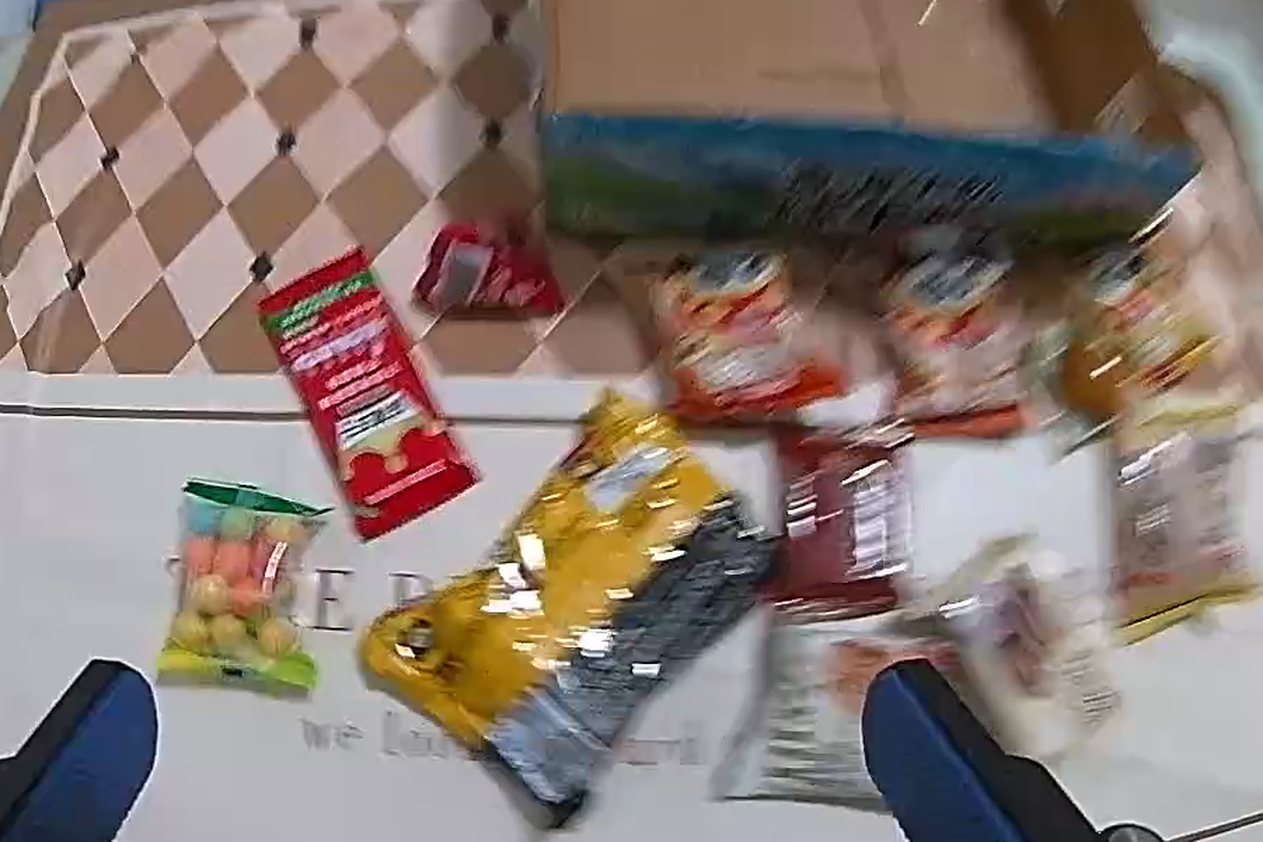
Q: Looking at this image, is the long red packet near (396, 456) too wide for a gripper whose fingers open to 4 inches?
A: no
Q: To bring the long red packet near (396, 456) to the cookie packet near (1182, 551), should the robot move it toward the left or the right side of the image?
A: right
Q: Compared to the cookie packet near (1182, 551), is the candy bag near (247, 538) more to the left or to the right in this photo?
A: left
